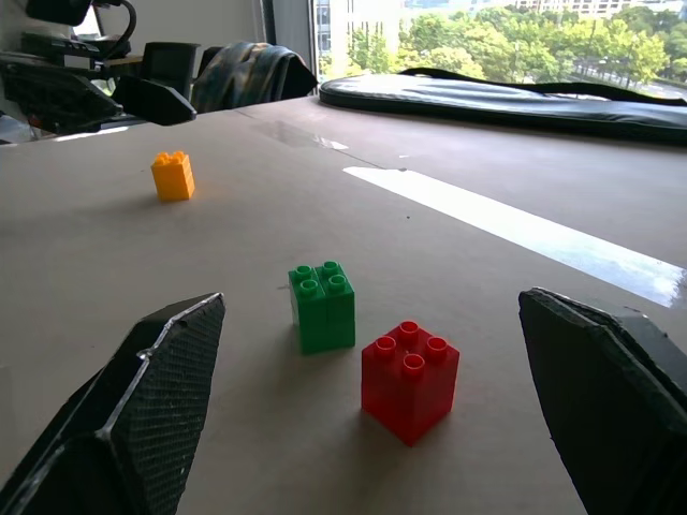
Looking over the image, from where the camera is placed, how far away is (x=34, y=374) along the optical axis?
0.739 feet

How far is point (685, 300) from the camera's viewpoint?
0.26m

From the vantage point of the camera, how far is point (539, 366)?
0.09 meters

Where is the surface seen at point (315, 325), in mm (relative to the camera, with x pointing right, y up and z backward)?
(-12, -34, -224)

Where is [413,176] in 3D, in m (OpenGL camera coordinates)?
(0.080, 0.090, -0.445)

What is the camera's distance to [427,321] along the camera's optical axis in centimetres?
25.0

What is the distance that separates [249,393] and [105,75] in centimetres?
25.4

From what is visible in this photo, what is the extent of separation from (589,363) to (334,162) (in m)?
0.45

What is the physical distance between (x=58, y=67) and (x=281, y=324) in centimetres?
20.6

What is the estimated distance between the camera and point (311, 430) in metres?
0.19

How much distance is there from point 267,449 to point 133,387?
136mm

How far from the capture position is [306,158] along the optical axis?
0.51 meters

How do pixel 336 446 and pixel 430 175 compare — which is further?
pixel 430 175

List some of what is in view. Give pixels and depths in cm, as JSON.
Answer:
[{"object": "yellow cube", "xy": [172, 174], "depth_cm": 40.4}]

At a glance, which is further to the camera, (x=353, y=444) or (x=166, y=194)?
(x=166, y=194)

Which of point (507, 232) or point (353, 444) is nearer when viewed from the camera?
point (353, 444)

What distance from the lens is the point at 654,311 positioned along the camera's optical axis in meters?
0.25

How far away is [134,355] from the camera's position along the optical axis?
6.8 cm
